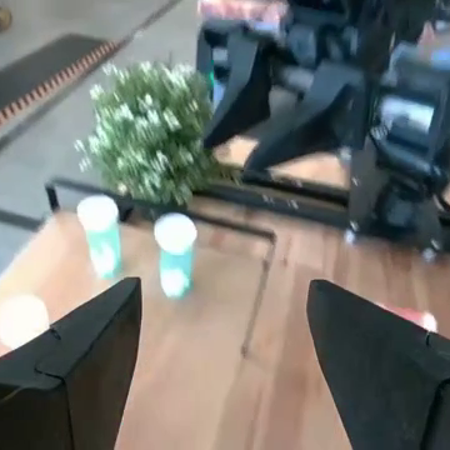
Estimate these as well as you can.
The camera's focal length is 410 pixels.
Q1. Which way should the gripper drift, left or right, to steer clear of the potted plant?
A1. right

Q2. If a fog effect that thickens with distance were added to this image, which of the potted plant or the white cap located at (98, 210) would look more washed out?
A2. the potted plant

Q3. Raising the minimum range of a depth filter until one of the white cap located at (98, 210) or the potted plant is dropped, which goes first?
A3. the white cap

